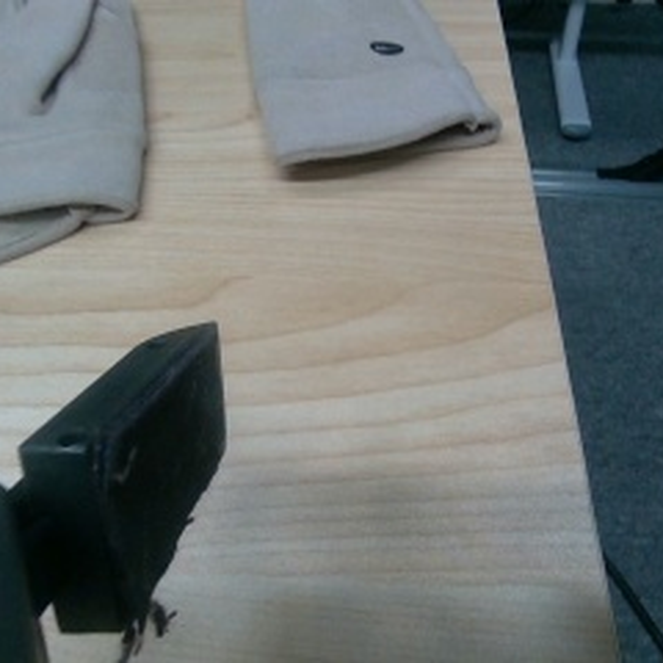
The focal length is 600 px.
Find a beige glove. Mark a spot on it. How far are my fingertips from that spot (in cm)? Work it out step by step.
Where the fingertips would meet: at (444, 366), depth: about 11.2 cm
Beige glove: at (366, 89), depth: about 22.8 cm
Forward = object depth - fingertip depth = 22.8 - 11.2 = 11.6 cm
Right of the fingertips: about -2.1 cm
Down from the fingertips: about -9.8 cm
Straight-line distance = sqrt(forward^2 + right^2 + down^2) = sqrt(11.6^2 + (-2.1)^2 + (-9.8)^2) = 15.3 cm
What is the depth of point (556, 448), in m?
0.136
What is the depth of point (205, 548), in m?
0.120
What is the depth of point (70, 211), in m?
0.188
